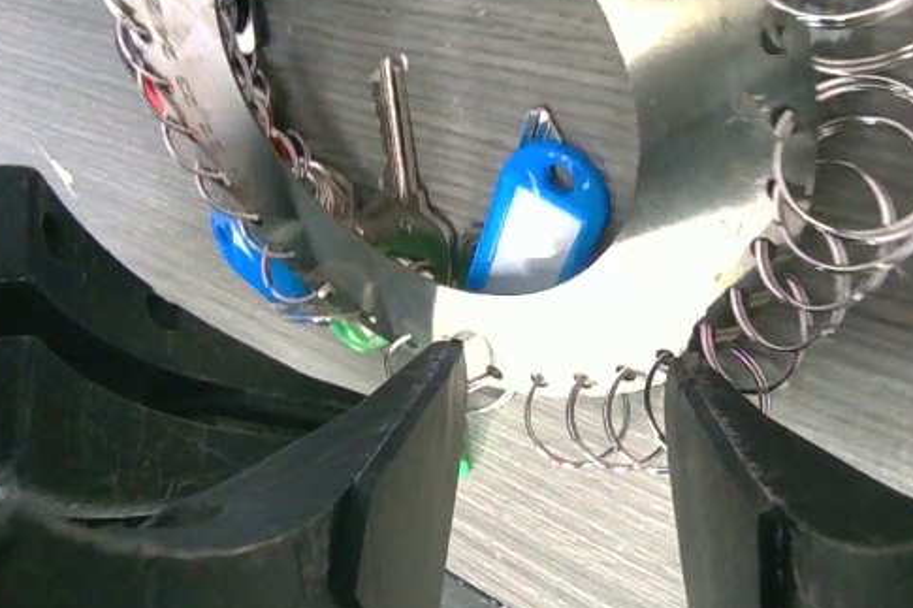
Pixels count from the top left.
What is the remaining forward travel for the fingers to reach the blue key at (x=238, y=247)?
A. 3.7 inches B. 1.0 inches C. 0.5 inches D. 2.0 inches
D
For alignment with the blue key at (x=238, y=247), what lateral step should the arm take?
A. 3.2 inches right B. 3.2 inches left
B
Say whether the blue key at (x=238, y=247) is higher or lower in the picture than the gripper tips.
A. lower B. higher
B
